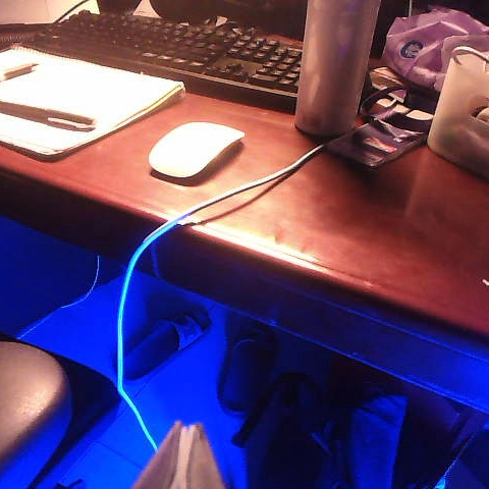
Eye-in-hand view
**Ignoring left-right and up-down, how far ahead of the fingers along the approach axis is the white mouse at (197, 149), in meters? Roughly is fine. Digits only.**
0.35

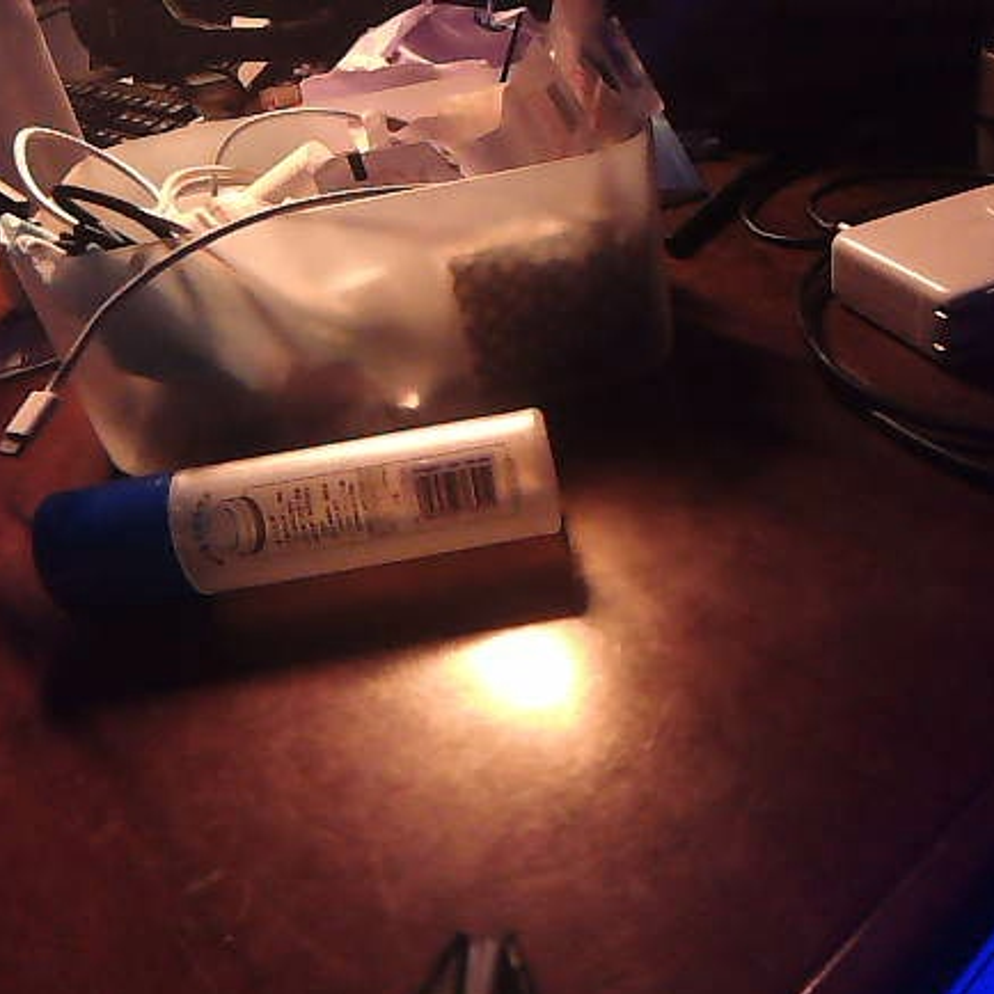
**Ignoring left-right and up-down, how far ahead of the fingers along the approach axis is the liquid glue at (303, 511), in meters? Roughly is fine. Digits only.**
0.19

